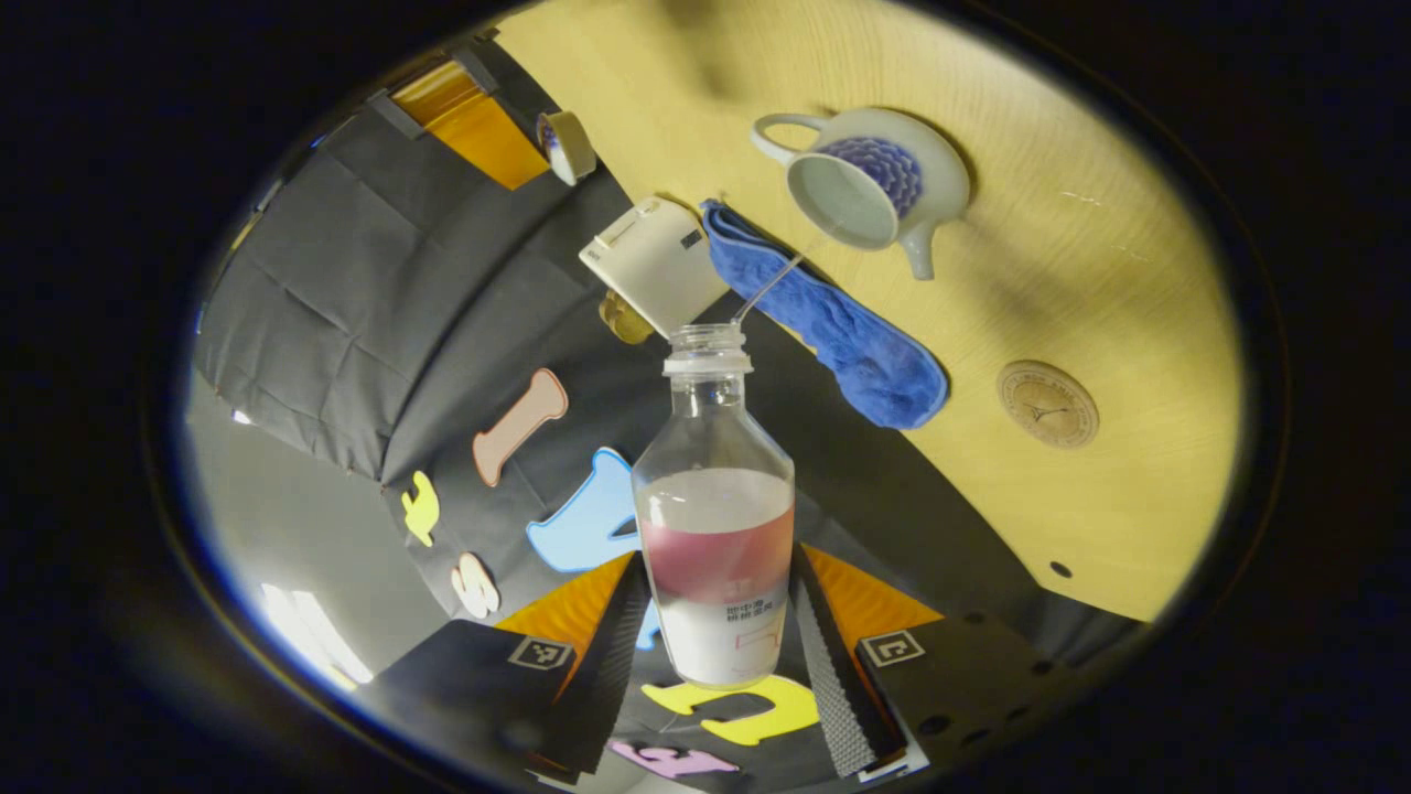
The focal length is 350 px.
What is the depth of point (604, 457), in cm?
54.9
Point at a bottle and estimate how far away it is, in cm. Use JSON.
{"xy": [712, 472], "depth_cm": 10.9}
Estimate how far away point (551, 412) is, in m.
0.56
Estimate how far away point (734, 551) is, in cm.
10.5
